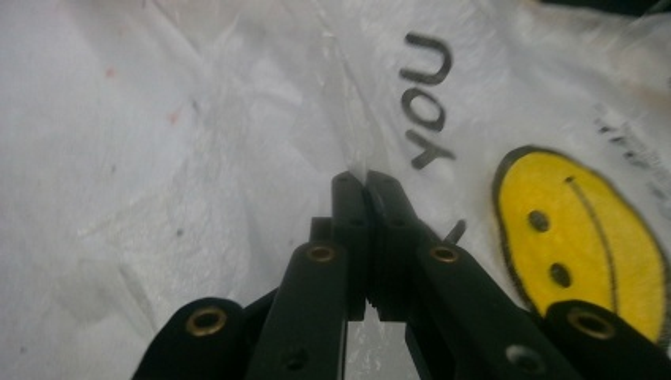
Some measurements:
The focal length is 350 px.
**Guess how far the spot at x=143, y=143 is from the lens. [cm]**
approximately 16.6 centimeters

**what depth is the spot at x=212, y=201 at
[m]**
approximately 0.157 meters

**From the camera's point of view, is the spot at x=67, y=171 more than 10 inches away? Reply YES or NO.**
NO

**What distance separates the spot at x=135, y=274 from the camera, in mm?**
approximately 134 millimeters

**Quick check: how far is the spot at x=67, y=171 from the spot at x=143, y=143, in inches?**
approximately 1.3 inches

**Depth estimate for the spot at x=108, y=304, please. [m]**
approximately 0.127 meters

